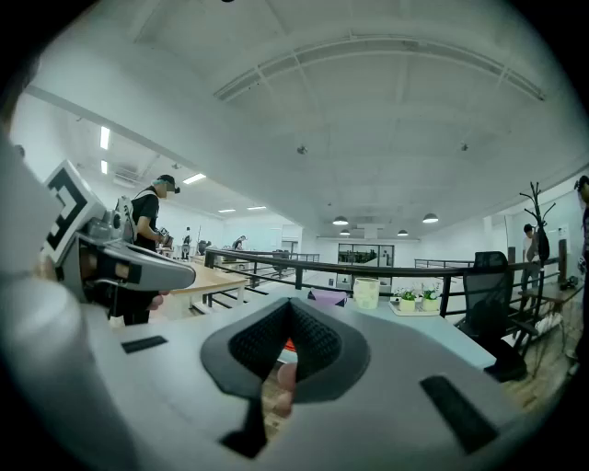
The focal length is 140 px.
Prompt: Quick one: depth of the spot at (193, 177)? A rough figure will do. Tell me briefly.
Response: I'd say 3.3 m.

Prompt: Based on this photo, what's the distance between the spot at (188, 250) and the spot at (193, 177)? A rough figure will do. Tell me briefly.
Response: I get 3.7 m.

Prompt: Let me check the distance from the spot at (368, 253) to the spot at (379, 160). A rough figure will do. Tell me briefly.
Response: roughly 4.7 m

Prompt: What's the camera's distance to the spot at (358, 121)? A rough figure will do. Tell me briefly.
Response: Approximately 2.1 m.

